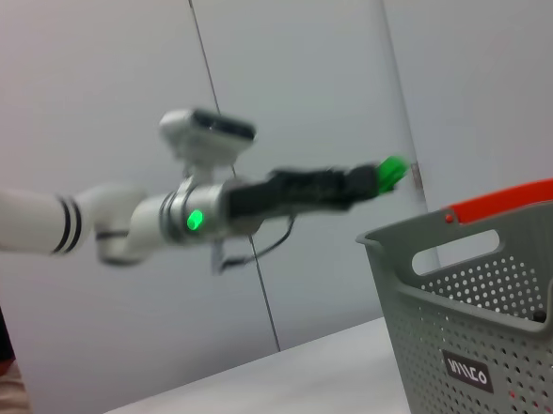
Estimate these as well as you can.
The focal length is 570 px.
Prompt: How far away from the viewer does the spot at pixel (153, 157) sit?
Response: The camera depth at the spot at pixel (153, 157) is 89.3 cm.

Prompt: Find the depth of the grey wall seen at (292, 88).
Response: From the lens, the grey wall seen at (292, 88) is about 91.8 cm away.

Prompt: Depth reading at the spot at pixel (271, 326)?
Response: The depth of the spot at pixel (271, 326) is 94.2 cm.

